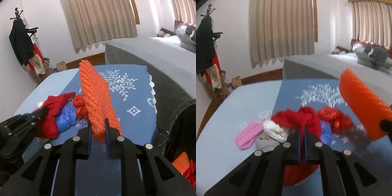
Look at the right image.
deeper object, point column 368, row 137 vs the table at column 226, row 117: table at column 226, row 117
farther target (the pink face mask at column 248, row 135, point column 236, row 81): point column 236, row 81
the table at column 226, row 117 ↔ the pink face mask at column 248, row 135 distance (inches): 5.9
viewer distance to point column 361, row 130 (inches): 6.7
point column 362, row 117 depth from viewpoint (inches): 5.0
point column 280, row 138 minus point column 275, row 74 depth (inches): -76.0
